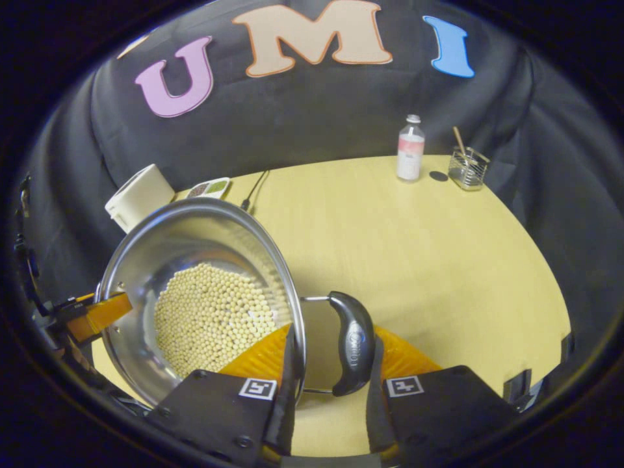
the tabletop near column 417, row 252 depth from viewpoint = 34cm
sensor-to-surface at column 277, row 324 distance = 17cm
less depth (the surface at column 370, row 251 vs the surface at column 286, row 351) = The surface at column 286, row 351
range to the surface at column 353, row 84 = 40cm
